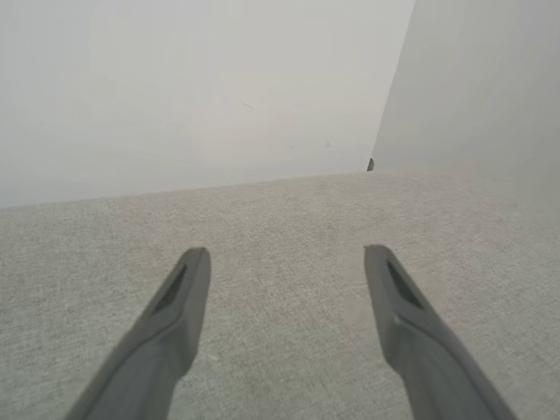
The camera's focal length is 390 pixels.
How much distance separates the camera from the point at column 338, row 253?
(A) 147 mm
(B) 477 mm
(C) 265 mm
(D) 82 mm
C
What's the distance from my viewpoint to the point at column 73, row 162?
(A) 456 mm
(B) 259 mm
A
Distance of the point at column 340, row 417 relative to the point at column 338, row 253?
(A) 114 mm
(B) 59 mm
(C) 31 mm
A
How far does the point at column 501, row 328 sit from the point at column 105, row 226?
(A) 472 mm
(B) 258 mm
B
